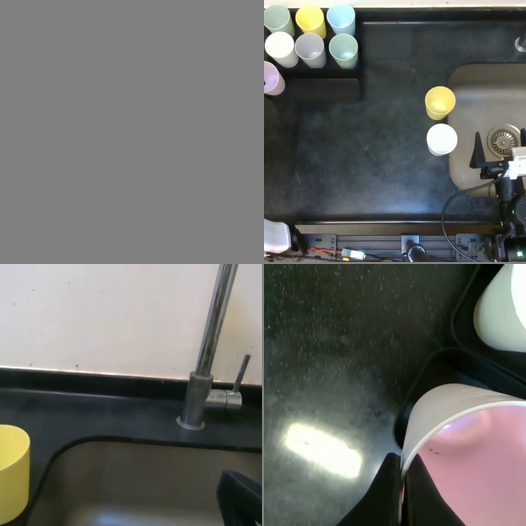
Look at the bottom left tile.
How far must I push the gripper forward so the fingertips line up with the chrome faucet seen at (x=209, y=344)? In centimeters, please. Roughly 28.0 cm
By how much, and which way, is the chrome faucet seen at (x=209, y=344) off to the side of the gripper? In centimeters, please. 15.1 cm to the right
